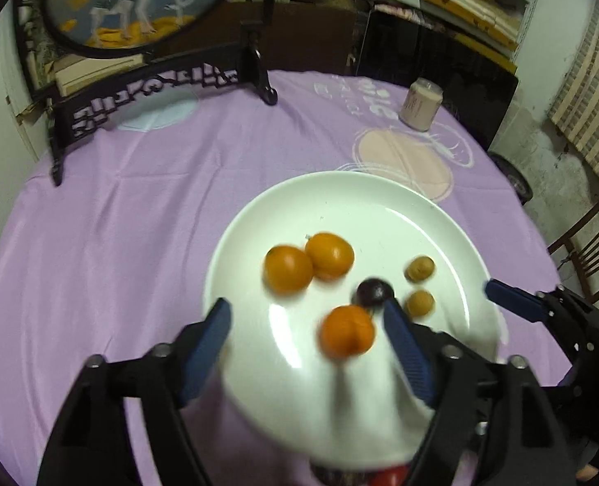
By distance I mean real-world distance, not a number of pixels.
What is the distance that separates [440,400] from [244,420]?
146 mm

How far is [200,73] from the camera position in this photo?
324mm

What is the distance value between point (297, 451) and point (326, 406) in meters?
0.045

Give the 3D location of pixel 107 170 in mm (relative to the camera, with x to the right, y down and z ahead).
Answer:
(-245, -89, 243)

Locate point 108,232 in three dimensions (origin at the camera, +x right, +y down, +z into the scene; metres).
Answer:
(-0.195, -0.009, 0.204)

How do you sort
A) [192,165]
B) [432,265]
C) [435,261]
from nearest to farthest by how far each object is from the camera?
1. [432,265]
2. [435,261]
3. [192,165]

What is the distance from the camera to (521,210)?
1.012ft

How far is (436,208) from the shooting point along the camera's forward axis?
238 millimetres

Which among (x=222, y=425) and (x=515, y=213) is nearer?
(x=222, y=425)

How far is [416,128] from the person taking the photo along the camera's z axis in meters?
0.398

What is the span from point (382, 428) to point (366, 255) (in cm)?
15.4

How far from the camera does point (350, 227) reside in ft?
0.791

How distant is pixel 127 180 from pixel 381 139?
362 millimetres

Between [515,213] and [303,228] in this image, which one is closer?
[303,228]

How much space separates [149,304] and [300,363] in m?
0.129

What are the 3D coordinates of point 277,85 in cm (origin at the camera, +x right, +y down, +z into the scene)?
(-4.4, -30.2, 41.4)

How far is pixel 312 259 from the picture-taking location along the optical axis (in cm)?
19.1

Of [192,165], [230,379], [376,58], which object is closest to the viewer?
[230,379]

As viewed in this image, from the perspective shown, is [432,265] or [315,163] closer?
[432,265]

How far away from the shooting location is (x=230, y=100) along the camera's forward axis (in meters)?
0.371

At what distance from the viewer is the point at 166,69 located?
0.279 meters

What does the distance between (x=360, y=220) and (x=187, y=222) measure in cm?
16.9

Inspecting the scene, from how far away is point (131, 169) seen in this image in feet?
0.849
